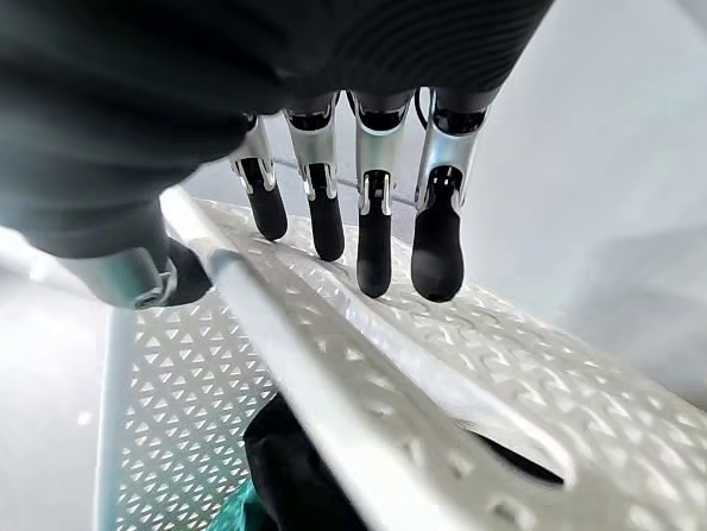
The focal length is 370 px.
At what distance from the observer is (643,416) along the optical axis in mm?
132

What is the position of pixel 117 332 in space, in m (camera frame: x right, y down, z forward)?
(-0.093, 0.026, 0.144)

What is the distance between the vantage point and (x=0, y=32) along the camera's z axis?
0.037 metres

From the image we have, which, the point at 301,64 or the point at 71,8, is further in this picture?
the point at 301,64

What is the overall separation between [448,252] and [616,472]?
8.1 cm

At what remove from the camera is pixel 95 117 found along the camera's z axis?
1.81 inches

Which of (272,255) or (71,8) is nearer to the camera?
(71,8)

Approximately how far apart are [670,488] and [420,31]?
142 millimetres

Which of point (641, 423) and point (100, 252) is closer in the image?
point (100, 252)

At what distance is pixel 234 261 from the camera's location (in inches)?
4.08

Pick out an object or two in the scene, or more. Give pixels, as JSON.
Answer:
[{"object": "basket wall", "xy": [374, 377]}]

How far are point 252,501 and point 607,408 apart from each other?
7.46 inches

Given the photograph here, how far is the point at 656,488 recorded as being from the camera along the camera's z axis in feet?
0.360

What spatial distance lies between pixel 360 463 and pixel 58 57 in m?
0.070

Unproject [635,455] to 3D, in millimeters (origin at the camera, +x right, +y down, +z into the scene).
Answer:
(90, 61, 120)

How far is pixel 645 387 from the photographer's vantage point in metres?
0.146

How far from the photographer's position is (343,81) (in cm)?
7.5

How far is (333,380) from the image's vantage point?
0.245 ft
